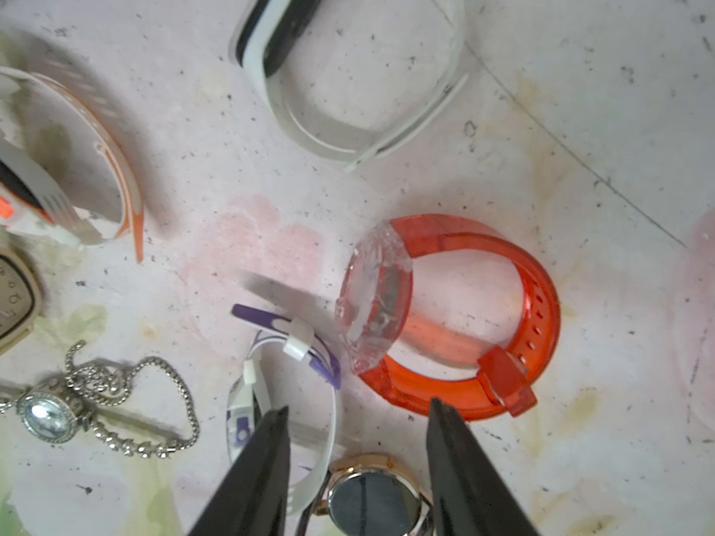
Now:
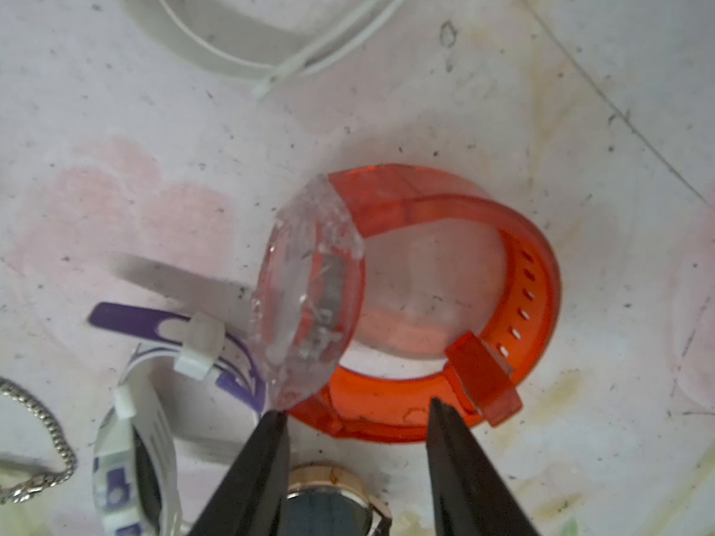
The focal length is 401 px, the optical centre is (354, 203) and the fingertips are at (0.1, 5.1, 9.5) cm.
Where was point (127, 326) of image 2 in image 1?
[254, 318]
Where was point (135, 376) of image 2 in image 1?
[256, 355]
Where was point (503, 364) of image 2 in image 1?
[522, 369]
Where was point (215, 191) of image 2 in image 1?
[313, 231]
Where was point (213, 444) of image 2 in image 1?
[298, 428]
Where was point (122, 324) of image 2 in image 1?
[251, 316]
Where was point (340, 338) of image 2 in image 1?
[396, 320]
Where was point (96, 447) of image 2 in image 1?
[226, 407]
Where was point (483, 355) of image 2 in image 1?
[507, 363]
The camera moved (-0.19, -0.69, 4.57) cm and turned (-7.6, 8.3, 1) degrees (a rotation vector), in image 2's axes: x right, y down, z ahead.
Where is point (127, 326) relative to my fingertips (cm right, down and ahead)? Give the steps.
Match in image 1: (254, 318)
Lens distortion: small
Without the rotation = (254, 318) rotated by (7.6, -8.3, -1) degrees = (195, 268)
Disparity in x = 195 - 127 = 68 px
Pixels from centre = 195 - 354 = -159 px
Depth = (focal length * move right - pixels from centre * move ahead) / disparity = (401 * (-0.19) - (-159) * 4.57) / 68 = (-76.19 - (-726.63)) / 68 = 650.44 / 68 = 9.6 cm
Right of the camera ~ -5.4 cm
Down from the camera ~ 2.7 cm
Offset = (right, down, depth) - fingertips = (-5.4, 2.7, 9.6) - (0.1, 5.1, 9.5) = (-5.5, -2.4, 0.1) cm
Would the fingertips close on that exact spot? no
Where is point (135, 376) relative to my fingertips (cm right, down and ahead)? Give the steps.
Match in image 1: (256, 355)
Lens distortion: small
Without the rotation = (256, 355) rotated by (7.6, -8.3, -1) degrees = (199, 304)
Disparity in y = 304 - 376 = -72 px
Pixels from centre = 304 - 203 = 101 px
Depth = (focal length * move down - pixels from centre * move ahead) / disparity = (401 * (-0.69) - 101 * 4.57) / (-72) = (-276.69 - 461.57) / (-72) = -738.26 / (-72) = 10.3 cm
Right of the camera ~ -5.6 cm
Down from the camera ~ 4.2 cm
Offset = (right, down, depth) - fingertips = (-5.6, 4.2, 10.3) - (0.1, 5.1, 9.5) = (-5.7, -0.9, 0.8) cm
Would the fingertips close on that exact spot? no
